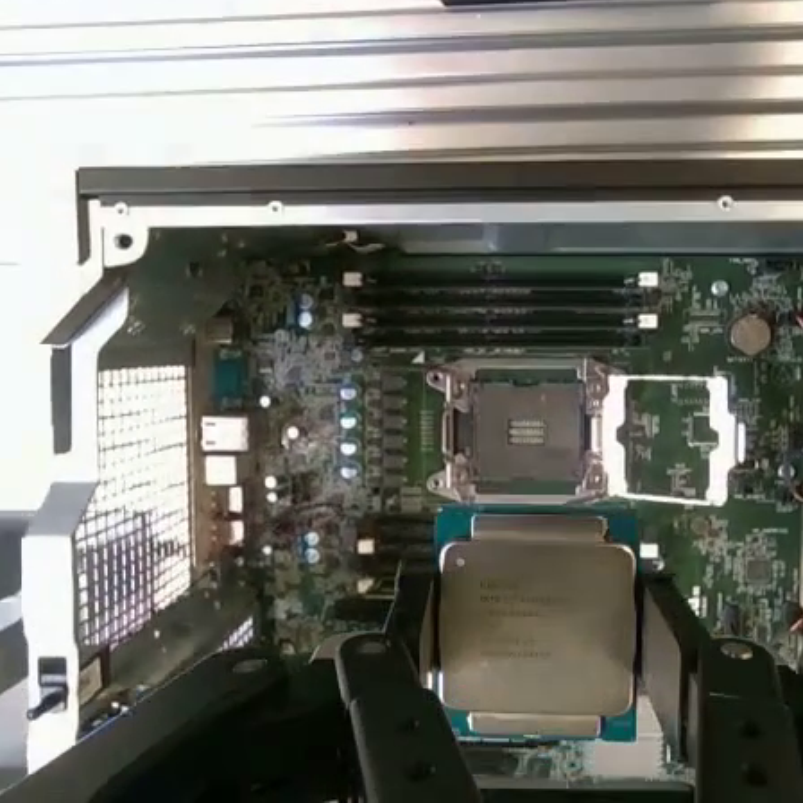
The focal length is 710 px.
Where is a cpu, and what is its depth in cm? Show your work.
Location: (536, 638)
Opposite edges: (531, 508), (531, 739)
Span in pixels = 739 - 508 = 231 px
Physical span ≈ 5.1 cm
Depth = focal length × physical span / span in pixels = 710 × 5.1 / 231 = 15.7 cm
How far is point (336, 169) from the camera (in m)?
0.220
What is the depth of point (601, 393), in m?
0.362
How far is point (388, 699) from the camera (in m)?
0.096
